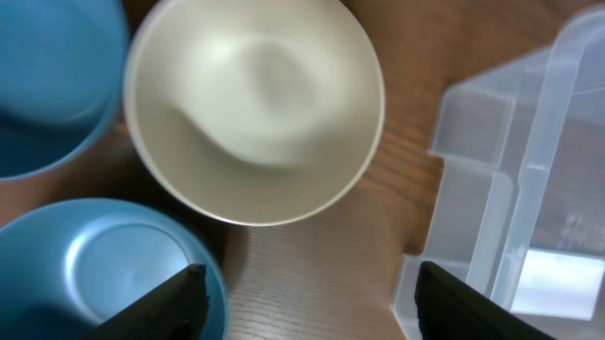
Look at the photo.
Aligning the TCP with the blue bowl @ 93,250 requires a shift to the left.
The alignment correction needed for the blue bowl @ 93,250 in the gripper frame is 17.7 cm to the left and 10.0 cm down.
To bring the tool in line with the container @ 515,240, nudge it right.
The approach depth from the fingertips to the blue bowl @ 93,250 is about 12.8 cm.
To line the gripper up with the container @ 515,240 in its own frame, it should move 22.5 cm to the right and 13.7 cm down.
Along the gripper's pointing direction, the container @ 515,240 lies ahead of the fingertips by 18.8 cm.
